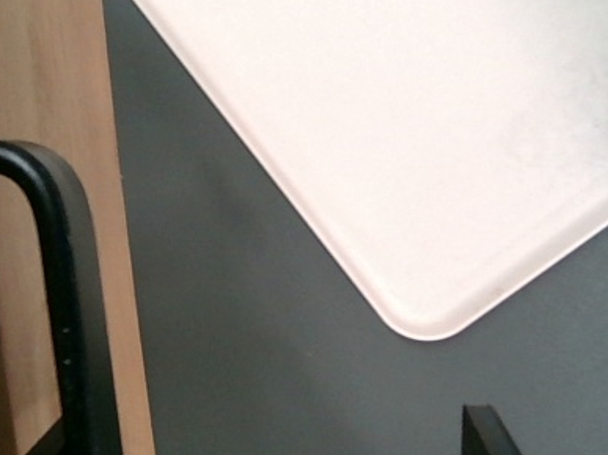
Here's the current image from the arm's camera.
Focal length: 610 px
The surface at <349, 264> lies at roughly 391mm from the camera.
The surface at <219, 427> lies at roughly 422mm from the camera.
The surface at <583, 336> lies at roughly 380mm from the camera.
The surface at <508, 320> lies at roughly 385mm from the camera.
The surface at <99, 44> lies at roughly 255mm from the camera.
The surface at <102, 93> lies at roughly 251mm from the camera.
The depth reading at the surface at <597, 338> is 379mm.
